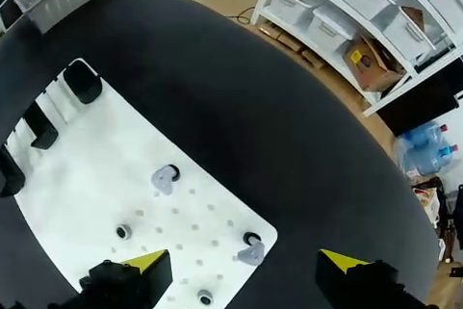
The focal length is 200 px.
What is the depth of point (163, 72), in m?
0.173
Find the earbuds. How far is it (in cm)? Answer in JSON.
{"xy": [163, 180], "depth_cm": 11.9}
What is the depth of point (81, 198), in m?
0.124
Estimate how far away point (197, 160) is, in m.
0.164
